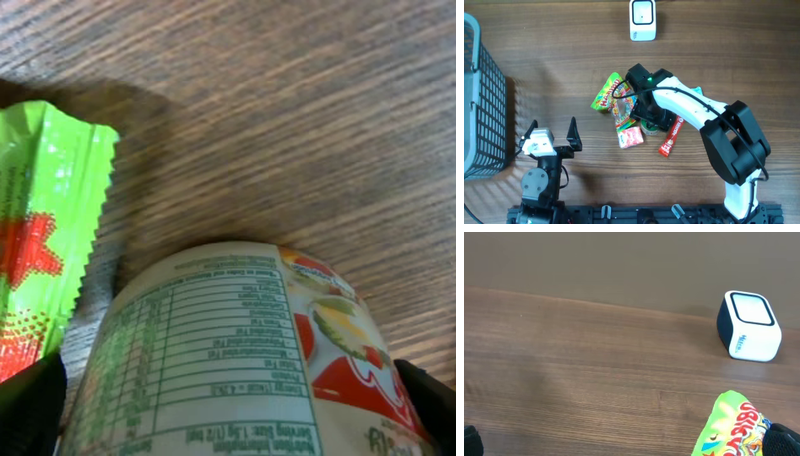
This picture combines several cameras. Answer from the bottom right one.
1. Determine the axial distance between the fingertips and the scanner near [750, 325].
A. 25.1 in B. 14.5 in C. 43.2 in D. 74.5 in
B
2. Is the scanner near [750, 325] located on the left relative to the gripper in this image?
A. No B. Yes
A
